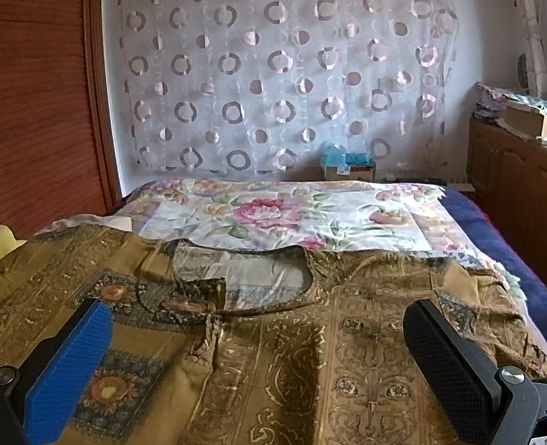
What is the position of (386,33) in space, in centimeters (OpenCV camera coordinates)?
(67.8, -110.2, 177.5)

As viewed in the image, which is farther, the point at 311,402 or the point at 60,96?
the point at 60,96

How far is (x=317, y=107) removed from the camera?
79.51 inches

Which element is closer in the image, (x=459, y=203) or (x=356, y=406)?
(x=356, y=406)

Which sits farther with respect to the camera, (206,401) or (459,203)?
(459,203)

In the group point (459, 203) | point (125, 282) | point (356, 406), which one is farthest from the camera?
point (459, 203)

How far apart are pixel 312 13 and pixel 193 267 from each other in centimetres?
187.7

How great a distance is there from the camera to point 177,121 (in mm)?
2131

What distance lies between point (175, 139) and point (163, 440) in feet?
7.101

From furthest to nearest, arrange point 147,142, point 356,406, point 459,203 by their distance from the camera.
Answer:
point 147,142
point 459,203
point 356,406

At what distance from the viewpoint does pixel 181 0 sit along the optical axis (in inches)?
70.74

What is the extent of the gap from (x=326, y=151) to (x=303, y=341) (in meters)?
1.868

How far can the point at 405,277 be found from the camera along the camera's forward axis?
384 millimetres

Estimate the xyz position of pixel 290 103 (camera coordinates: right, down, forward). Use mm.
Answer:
(105, -715, 2021)

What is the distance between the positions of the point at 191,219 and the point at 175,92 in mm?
1226

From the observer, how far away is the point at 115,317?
34.3 cm

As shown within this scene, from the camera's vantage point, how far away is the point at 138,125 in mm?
2171

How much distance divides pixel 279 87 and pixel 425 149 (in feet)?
3.229

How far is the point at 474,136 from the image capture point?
6.225ft

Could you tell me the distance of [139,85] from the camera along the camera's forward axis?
205.6cm

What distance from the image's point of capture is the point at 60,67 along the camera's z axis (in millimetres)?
971

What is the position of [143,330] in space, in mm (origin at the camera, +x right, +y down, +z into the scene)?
(-131, 111, 328)

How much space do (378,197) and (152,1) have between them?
181.8 cm
